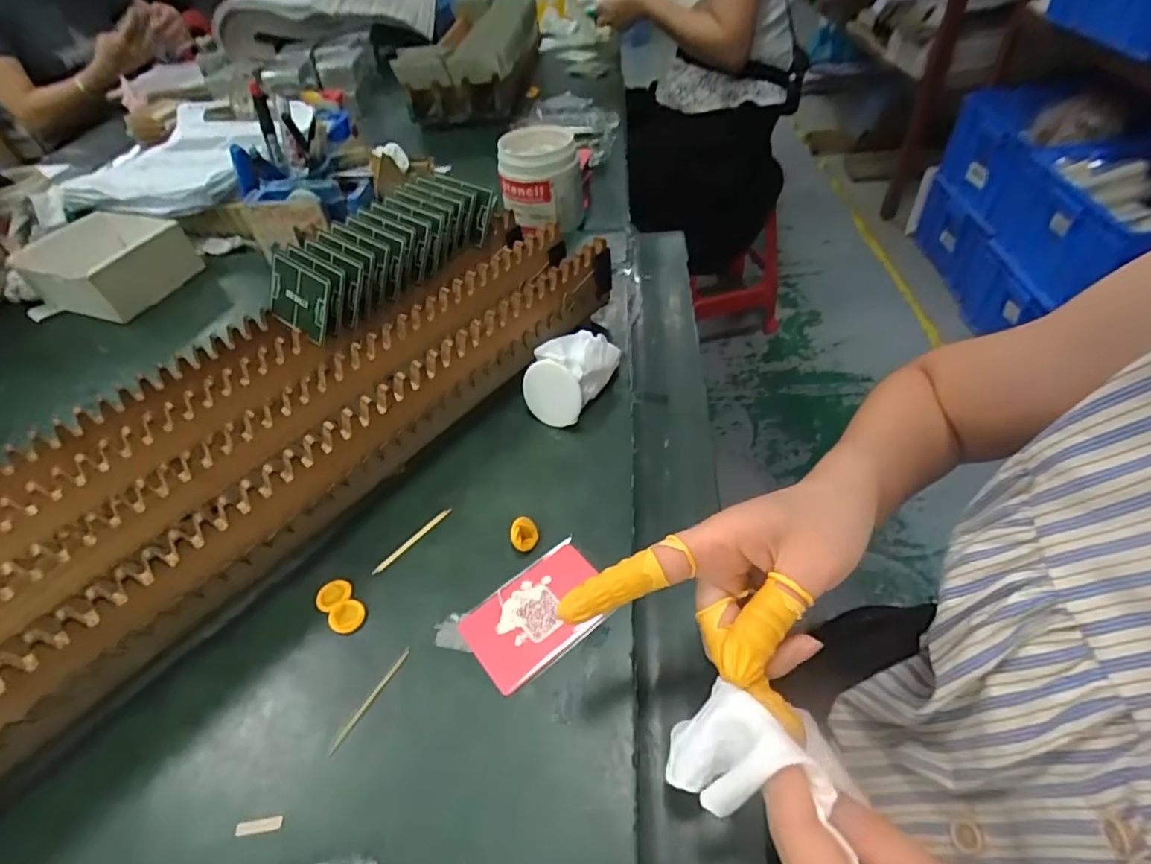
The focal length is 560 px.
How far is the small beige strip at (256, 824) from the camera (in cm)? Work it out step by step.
Edges: (234, 831), (283, 822)
Physical span ~ 2.4 cm
Span in pixels = sqrt((283 - 234)**2 + (831 - 822)**2) = 50 px
Distance = focal length * physical span / span in pixels = 560 * 2.4 / 50 = 26.9 cm
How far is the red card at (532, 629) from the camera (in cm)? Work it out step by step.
Edges: (478, 661), (596, 570)
Physical span ~ 9.0 cm
Span in pixels = sqrt((596 - 478)**2 + (661 - 570)**2) = 149 px
Distance = focal length * physical span / span in pixels = 560 * 9.0 / 149 = 33.8 cm
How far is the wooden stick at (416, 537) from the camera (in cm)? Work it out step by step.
Edges: (372, 575), (450, 508)
Physical span ~ 6.9 cm
Span in pixels = sqrt((450 - 372)**2 + (575 - 508)**2) = 103 px
Distance = focal length * physical span / span in pixels = 560 * 6.9 / 103 = 37.5 cm
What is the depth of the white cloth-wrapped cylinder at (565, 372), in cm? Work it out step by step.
Edges: (602, 334), (536, 418)
Physical span ~ 8.5 cm
Span in pixels = sqrt((602 - 536)**2 + (418 - 334)**2) = 107 px
Distance = focal length * physical span / span in pixels = 560 * 8.5 / 107 = 44.5 cm
